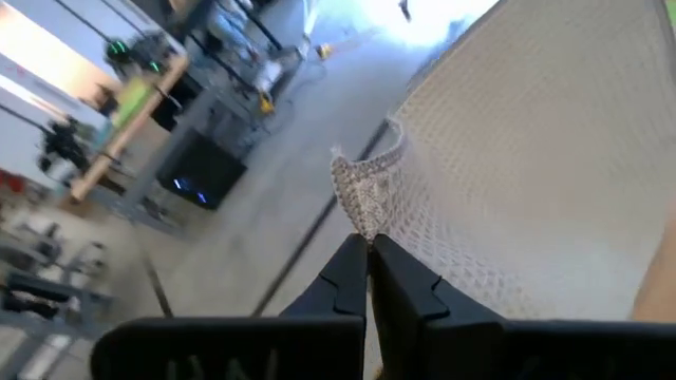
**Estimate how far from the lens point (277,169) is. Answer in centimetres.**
approximately 263.5 cm

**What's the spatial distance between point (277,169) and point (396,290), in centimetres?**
approximately 261.8 cm

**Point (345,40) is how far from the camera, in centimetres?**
approximately 303.6 cm

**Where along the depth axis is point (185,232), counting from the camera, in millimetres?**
approximately 2994 mm

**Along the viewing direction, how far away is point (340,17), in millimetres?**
approximately 3326 mm

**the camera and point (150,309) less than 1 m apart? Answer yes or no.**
no

